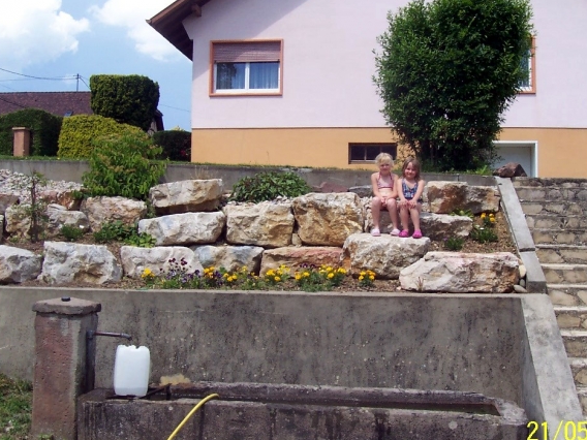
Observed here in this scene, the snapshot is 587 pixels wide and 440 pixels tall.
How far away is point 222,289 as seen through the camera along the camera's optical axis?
6578 millimetres

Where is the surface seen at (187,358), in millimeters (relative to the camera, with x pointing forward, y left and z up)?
(6256, 954, -1253)

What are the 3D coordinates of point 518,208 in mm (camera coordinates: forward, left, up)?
(7935, -2618, 138)

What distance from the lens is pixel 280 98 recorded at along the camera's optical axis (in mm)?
15345

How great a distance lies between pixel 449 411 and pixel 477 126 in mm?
6571

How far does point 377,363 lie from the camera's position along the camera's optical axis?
19.8ft

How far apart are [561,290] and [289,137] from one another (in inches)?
376

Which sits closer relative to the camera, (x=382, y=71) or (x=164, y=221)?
(x=164, y=221)

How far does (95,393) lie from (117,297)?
1183 mm

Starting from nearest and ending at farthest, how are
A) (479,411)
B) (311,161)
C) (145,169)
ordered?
(479,411) < (145,169) < (311,161)

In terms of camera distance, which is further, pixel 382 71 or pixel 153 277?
pixel 382 71

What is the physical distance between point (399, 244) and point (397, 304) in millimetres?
1021

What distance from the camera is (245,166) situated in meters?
8.98

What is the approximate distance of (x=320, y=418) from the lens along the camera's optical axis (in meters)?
4.83

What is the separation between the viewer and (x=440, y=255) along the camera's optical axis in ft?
21.5

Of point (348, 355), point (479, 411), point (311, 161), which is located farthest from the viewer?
point (311, 161)

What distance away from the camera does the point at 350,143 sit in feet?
50.0

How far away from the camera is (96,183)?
339 inches

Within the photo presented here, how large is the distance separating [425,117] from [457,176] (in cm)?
209

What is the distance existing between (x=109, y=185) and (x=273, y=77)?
777 cm

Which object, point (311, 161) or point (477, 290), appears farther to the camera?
point (311, 161)

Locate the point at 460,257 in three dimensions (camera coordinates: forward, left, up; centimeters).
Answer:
(640, -156, -35)

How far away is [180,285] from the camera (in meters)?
6.83
